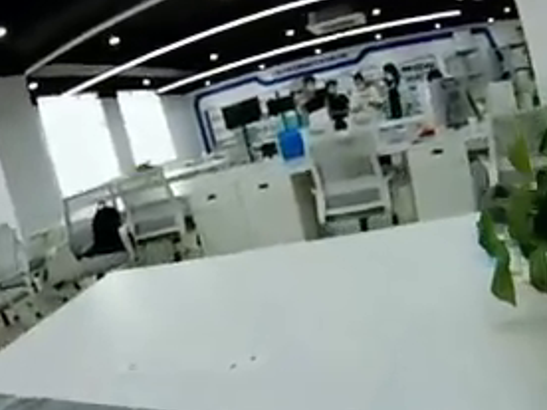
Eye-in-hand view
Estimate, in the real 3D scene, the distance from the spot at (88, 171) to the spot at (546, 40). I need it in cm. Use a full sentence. Measured in 3D, the distance from the spot at (88, 171) to the spot at (546, 40) is 562.9 cm.
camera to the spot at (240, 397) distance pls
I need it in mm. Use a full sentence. In this image, the depth of the spot at (240, 397) is roughly 530 mm.
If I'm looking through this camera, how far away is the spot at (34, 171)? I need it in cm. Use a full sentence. The spot at (34, 171) lies at roughly 440.0 cm from the camera.
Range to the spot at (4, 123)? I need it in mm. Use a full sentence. From the lens, the spot at (4, 123) is about 4061 mm away.
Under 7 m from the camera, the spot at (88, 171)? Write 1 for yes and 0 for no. 1
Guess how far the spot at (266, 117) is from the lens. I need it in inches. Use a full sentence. The distance from the camera to the spot at (266, 117) is 224.9 in.
